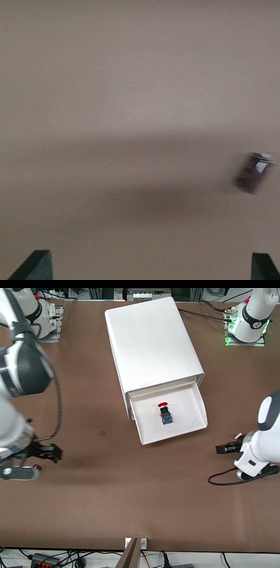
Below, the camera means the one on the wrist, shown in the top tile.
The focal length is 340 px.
the small dark block near [255, 172] span across: 36 mm
est. length of the small dark block near [255, 172]: 61 mm
camera range to the small dark block near [255, 172]: 449 mm
